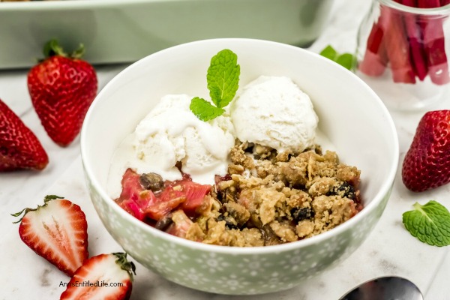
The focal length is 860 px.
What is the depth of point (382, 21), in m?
0.456
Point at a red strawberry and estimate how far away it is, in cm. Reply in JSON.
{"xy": [62, 91], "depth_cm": 45.4}
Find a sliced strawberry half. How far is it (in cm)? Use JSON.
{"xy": [56, 232], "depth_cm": 38.5}
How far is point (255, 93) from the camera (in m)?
0.406
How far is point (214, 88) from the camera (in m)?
0.403
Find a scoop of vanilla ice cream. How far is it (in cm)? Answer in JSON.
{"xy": [182, 142], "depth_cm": 38.9}
